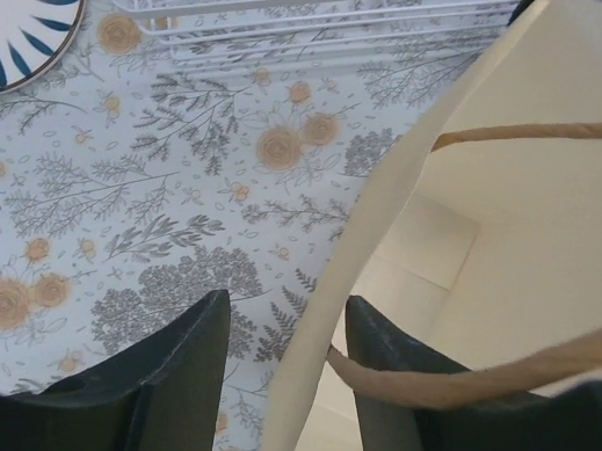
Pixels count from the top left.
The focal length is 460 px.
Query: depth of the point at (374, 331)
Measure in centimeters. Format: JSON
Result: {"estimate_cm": 10.7}
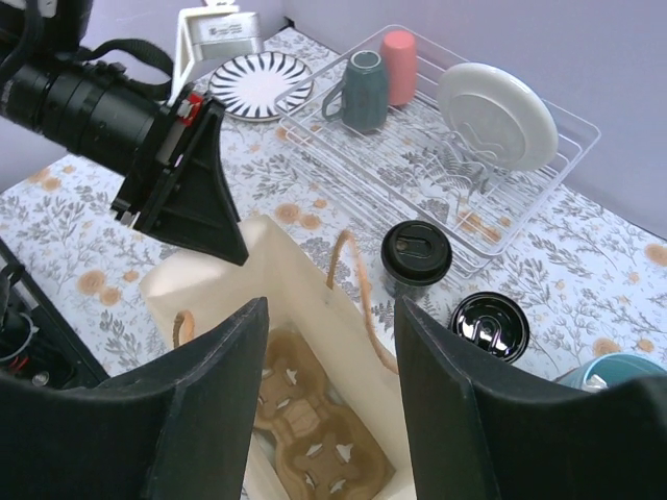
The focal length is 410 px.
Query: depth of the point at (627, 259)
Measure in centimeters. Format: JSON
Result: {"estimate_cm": 61.9}
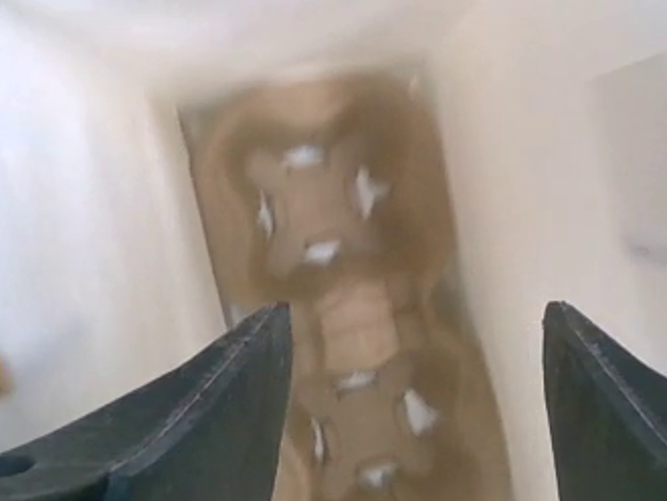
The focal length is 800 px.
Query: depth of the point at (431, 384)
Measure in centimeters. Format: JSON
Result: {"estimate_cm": 37.2}
